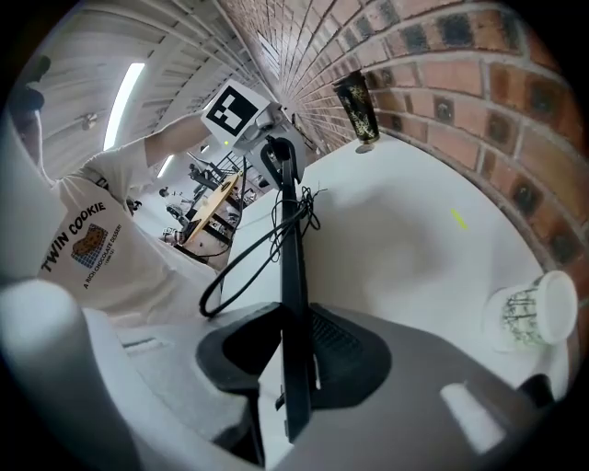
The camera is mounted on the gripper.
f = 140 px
Prompt: checking depth order, the keyboard near column 292, row 267 or pixel column 286, row 128 nearer the camera?
1: the keyboard near column 292, row 267 2: pixel column 286, row 128
Response: 1

Prompt: i need the depth for pixel column 336, row 304
1: 1.9 in 2: 3.7 in 3: 13.8 in 4: 7.1 in
Response: 4

Prompt: What is the direct line distance between the keyboard near column 292, row 267 and pixel column 251, row 140?
1: 8.1 in 2: 3.7 in
Response: 1

Prompt: How far is pixel column 286, row 128 from pixel column 350, row 144?
1: 5.9 in 2: 12.4 in
Response: 2

Prompt: distance camera pixel column 251, row 140
1: 3.7 in 2: 7.6 in
Response: 2

Prompt: Guess how far pixel column 359, row 155 is from the lens.
1: 8.2 in 2: 13.5 in
Response: 2

Prompt: Tell which is farther away: pixel column 214, row 230 or pixel column 350, row 144.
1: pixel column 350, row 144 2: pixel column 214, row 230
Response: 2

